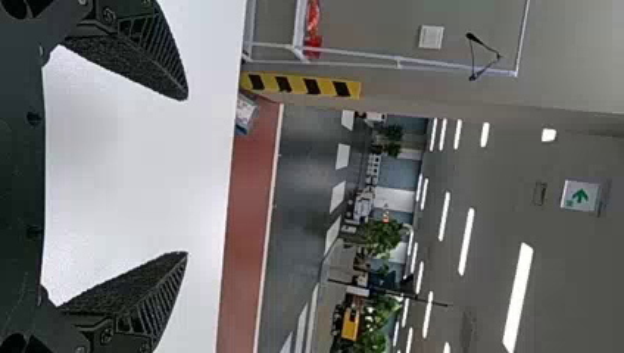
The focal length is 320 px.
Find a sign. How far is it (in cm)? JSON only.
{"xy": [582, 193], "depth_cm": 244.6}
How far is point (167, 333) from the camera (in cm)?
35.9
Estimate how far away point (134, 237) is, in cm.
29.0
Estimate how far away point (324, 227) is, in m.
6.22
